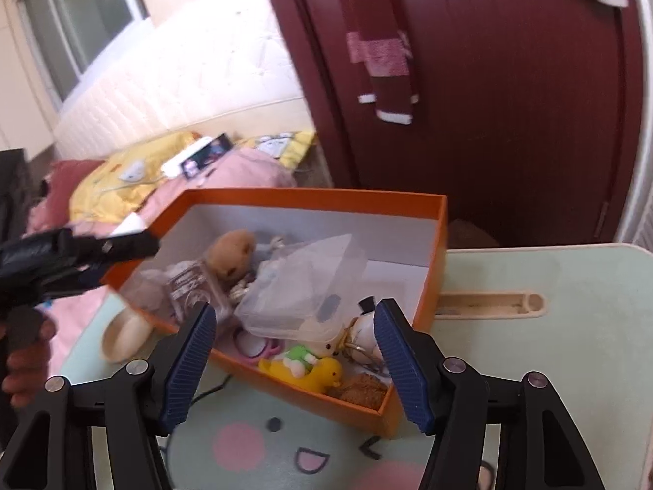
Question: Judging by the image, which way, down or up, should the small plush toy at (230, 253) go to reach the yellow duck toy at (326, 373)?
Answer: down

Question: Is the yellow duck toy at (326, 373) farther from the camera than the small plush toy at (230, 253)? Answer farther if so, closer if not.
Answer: closer

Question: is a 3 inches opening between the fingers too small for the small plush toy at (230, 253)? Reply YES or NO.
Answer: NO

